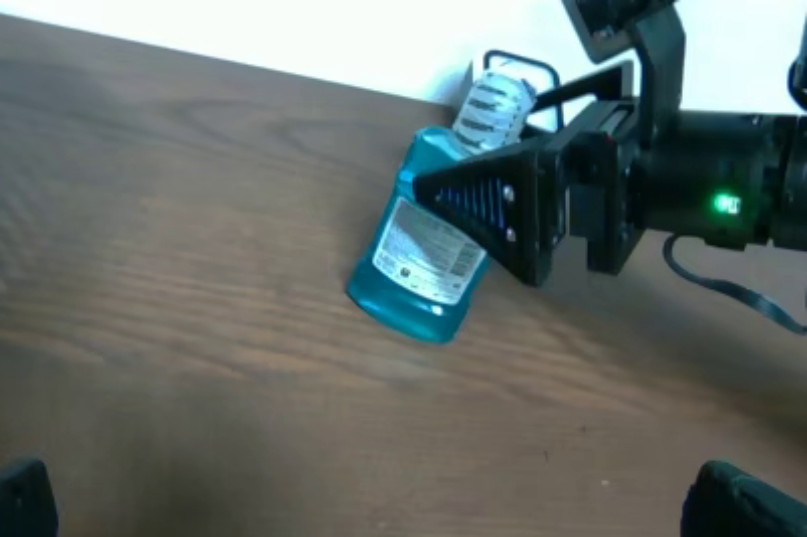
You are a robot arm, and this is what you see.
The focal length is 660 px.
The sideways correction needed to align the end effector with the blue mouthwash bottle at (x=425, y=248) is 36 millimeters to the right.
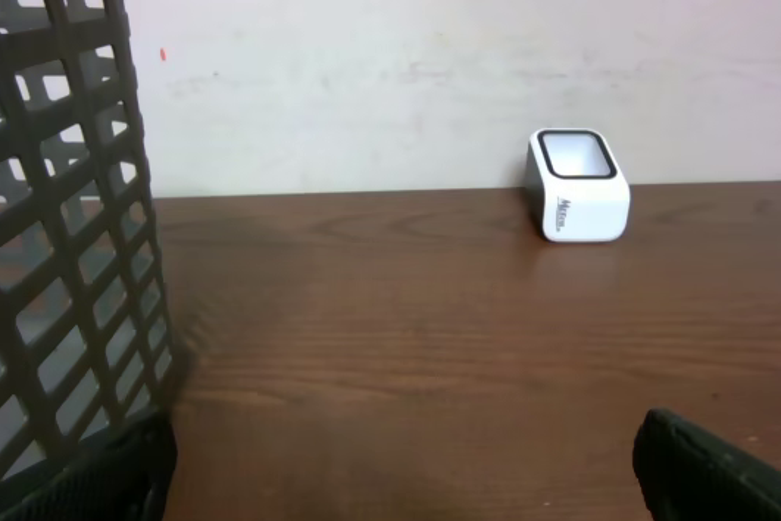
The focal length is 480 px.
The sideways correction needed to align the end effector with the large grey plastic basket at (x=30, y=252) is 130 millimeters to the left.
